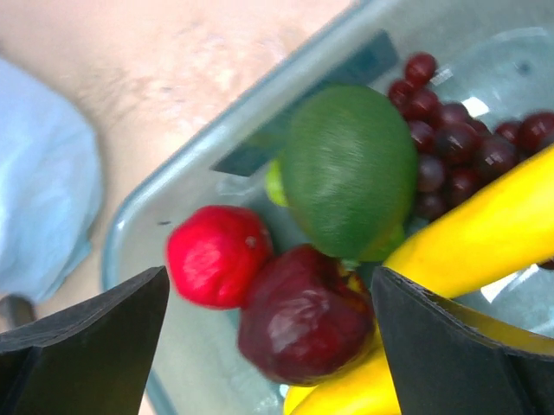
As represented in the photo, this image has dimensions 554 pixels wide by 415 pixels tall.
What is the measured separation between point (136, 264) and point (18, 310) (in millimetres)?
228

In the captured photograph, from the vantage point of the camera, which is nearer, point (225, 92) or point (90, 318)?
point (90, 318)

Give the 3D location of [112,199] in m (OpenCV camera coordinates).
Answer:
(-0.154, -0.008, 0.348)

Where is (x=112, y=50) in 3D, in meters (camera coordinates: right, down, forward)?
(-0.148, -0.141, 0.336)

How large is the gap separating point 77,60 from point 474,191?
0.356m

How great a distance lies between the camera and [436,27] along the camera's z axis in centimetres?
22.0

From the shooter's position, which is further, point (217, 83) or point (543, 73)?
point (217, 83)

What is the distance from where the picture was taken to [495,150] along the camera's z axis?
17.5 cm

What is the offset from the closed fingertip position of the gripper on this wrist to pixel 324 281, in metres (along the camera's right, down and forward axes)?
(0.028, 0.011, 0.049)

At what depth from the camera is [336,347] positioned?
192mm

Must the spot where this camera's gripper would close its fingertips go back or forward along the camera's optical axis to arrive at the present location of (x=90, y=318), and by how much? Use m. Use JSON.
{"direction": "back", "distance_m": 0.059}

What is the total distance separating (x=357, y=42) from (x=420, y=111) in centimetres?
5.6

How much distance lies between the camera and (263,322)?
20.2 cm

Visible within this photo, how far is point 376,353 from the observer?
0.210 meters

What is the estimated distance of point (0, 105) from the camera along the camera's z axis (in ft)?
0.913

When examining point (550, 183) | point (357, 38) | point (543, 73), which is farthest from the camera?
point (543, 73)

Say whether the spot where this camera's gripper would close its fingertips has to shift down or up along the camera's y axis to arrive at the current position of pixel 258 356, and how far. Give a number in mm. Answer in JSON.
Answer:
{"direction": "down", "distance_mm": 55}

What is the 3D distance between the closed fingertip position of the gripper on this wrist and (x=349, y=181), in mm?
54

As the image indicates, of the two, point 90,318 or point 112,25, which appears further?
point 112,25

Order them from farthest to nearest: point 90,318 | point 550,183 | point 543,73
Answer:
point 543,73 > point 550,183 > point 90,318

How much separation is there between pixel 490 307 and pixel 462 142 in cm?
12.3

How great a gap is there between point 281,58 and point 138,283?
0.216 metres

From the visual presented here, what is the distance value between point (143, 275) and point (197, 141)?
0.105 m

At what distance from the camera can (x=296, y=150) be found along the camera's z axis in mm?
176

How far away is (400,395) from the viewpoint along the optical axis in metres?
0.114

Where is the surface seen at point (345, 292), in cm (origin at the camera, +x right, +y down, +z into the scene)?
(3.6, 4.5, 19.8)

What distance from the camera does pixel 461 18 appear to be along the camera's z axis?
0.767 ft
